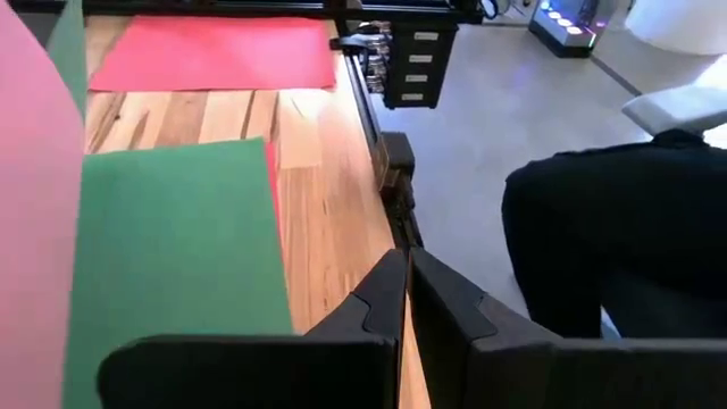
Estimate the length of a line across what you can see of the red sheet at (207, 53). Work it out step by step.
Physical size ≈ 32.0 cm
Opposite edges: (109, 53), (331, 53)
Size in the image = 331 - 109 = 222 px
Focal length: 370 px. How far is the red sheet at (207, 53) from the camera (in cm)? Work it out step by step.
Depth = focal length · physical size / size in the image = 370 · 32.0 / 222 = 53.3 cm
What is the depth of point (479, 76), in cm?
224.0
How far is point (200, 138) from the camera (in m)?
0.41
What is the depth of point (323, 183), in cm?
38.0
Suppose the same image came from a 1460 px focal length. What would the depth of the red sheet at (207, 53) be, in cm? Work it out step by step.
Depth = focal length · physical size / size in the image = 1460 · 32.0 / 222 = 210.5 cm
